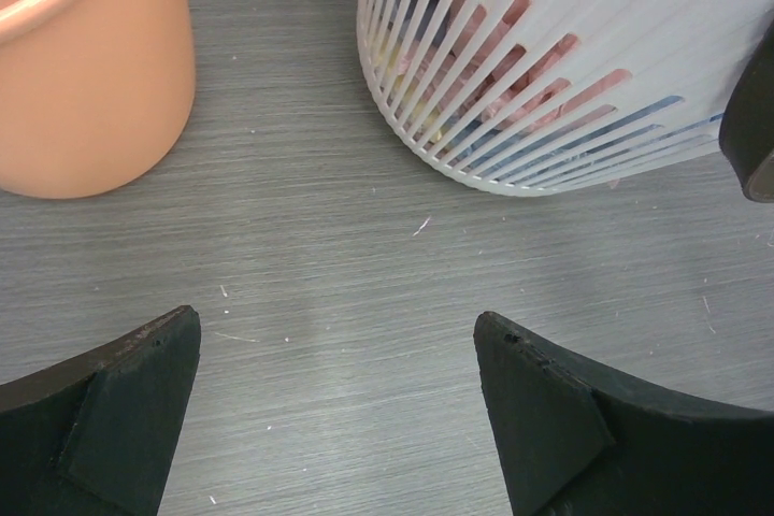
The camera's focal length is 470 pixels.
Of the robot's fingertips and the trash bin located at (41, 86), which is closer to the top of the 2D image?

The trash bin located at (41, 86)

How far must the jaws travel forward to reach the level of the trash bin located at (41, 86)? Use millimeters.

109 millimetres

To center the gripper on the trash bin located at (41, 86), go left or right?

Left

